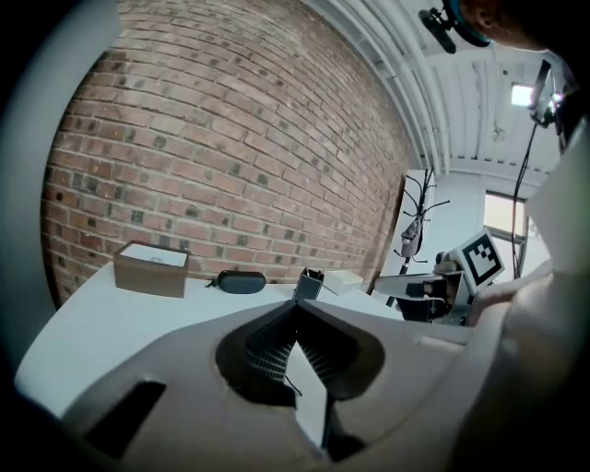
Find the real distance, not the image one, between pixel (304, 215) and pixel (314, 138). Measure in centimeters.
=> 35.7
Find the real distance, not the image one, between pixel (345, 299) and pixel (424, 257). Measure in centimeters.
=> 116.0
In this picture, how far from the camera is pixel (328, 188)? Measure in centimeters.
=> 67.2
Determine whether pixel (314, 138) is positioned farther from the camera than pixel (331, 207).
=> No
